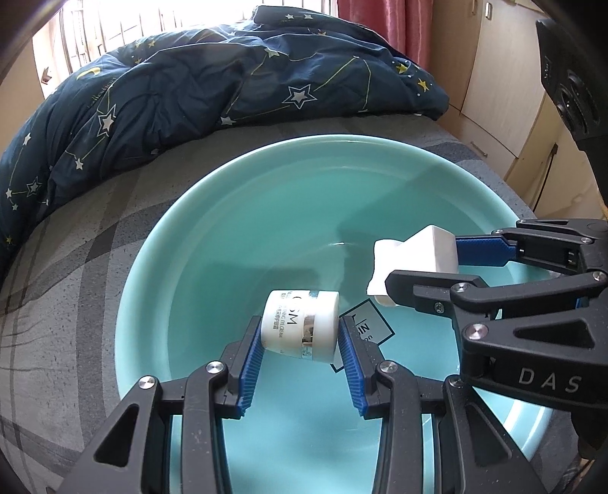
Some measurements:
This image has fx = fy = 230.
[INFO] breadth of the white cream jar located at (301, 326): 36 mm
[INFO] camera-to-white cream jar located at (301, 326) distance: 103 mm
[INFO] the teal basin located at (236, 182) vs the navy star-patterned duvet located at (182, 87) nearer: the teal basin
